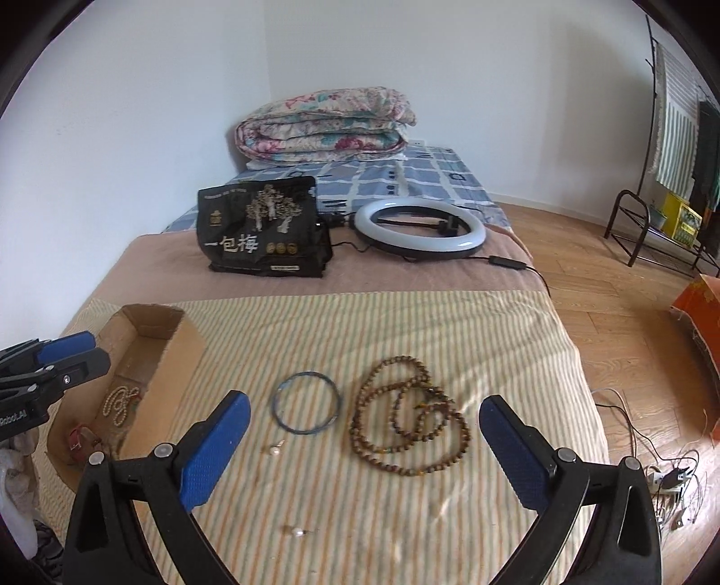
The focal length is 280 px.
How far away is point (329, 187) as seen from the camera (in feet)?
2.58

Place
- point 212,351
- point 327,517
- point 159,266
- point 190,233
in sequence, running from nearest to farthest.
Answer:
point 327,517
point 212,351
point 159,266
point 190,233

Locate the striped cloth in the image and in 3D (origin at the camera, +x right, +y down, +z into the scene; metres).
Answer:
(450, 333), at (0.106, 0.026, 0.321)

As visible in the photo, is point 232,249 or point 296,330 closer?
point 296,330

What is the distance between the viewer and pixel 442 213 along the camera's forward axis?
0.56m

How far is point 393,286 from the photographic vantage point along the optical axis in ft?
1.31

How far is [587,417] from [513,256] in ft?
1.06

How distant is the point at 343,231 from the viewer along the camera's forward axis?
52.6 centimetres

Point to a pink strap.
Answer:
(81, 439)

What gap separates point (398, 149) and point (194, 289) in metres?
0.95

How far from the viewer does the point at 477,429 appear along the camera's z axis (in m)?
0.24

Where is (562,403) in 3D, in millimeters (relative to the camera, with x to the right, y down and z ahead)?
(224, 103, 239)

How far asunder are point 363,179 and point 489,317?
0.69m

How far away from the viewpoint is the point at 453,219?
20.00 inches

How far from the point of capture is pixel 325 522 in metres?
0.18

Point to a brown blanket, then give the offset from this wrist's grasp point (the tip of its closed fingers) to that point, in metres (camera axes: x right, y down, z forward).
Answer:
(171, 265), offset (-0.416, -0.139, 0.362)

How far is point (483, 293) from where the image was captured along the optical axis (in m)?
0.37

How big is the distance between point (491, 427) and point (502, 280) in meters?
0.36

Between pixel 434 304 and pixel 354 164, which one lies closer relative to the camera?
pixel 434 304

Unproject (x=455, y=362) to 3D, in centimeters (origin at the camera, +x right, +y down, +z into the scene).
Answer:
(10.4, 5.5, 29.3)
